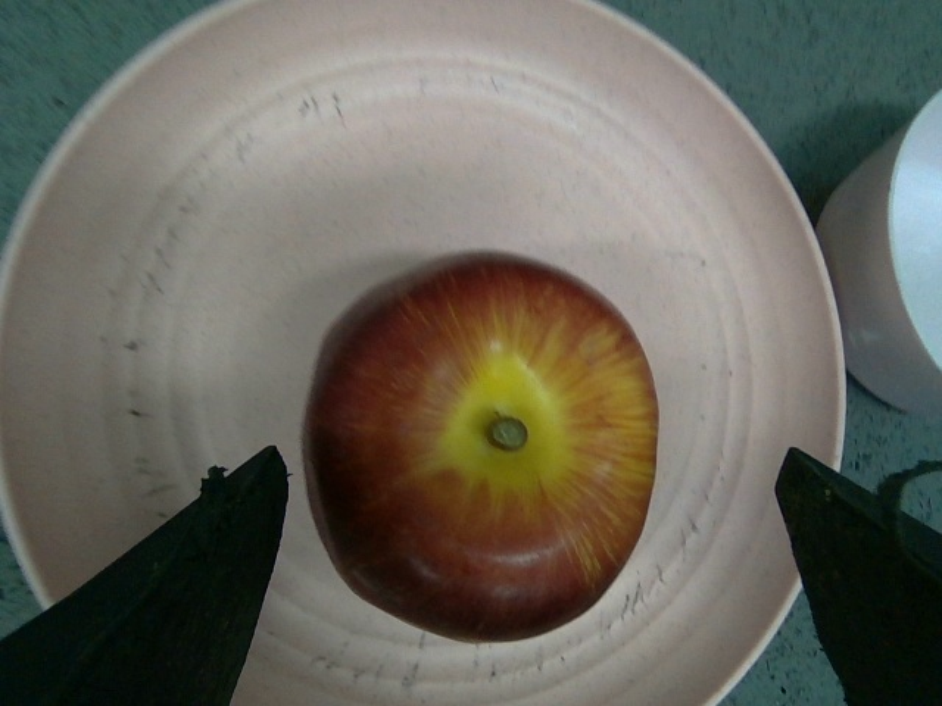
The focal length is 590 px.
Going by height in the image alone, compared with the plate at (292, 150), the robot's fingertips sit lower.
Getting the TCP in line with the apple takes 0.8 cm left and 0.7 cm up.
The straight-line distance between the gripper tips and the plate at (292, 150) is 12.4 cm.
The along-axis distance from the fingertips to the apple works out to 0.6 cm.
